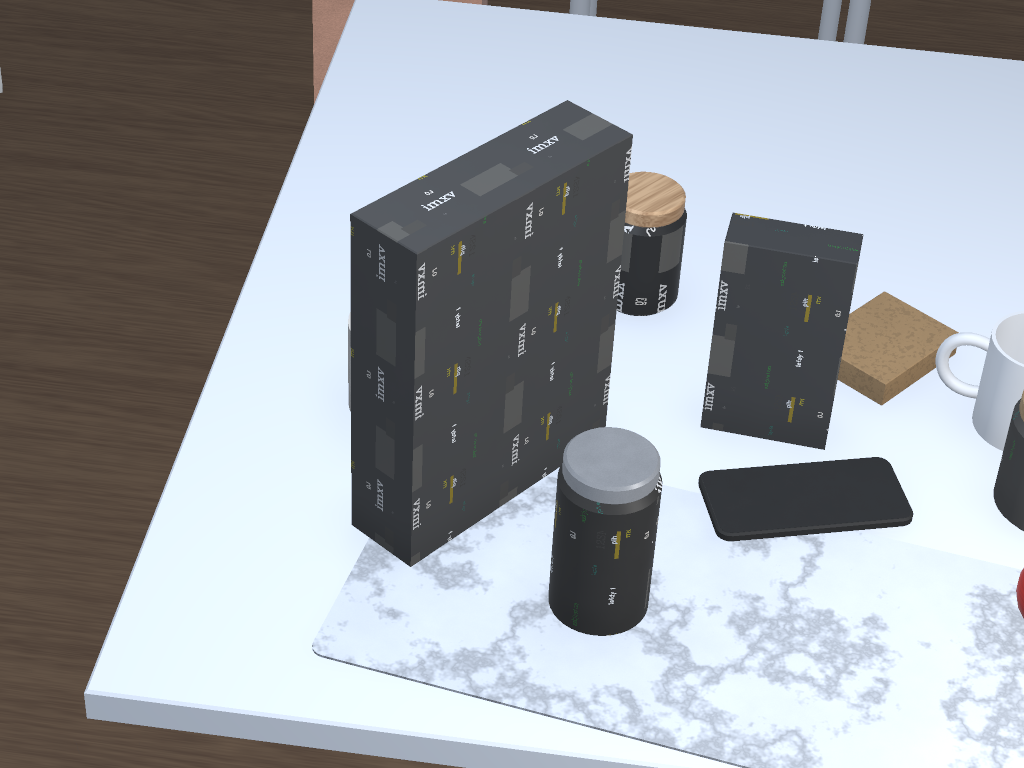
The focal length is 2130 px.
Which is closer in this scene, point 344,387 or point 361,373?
point 361,373

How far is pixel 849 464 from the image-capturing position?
1.589m

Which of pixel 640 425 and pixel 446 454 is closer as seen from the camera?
pixel 446 454

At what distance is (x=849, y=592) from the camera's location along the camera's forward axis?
1.494 m

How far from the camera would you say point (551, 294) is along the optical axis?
4.800 ft

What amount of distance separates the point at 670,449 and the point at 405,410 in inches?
10.88

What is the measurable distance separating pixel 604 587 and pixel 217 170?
6.096ft

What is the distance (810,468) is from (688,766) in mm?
304

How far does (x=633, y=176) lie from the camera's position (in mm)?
1711

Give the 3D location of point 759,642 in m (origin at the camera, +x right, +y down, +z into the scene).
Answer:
(0.168, 0.176, 1.453)

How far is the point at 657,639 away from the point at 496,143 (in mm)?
353

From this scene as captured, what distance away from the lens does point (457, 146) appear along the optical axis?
1924mm

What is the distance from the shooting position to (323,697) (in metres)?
1.399

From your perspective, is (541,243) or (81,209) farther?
(81,209)

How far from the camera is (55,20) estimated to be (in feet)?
11.377

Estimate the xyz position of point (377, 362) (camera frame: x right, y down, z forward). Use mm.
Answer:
(-89, -14, 1409)

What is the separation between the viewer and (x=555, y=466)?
62.15 inches
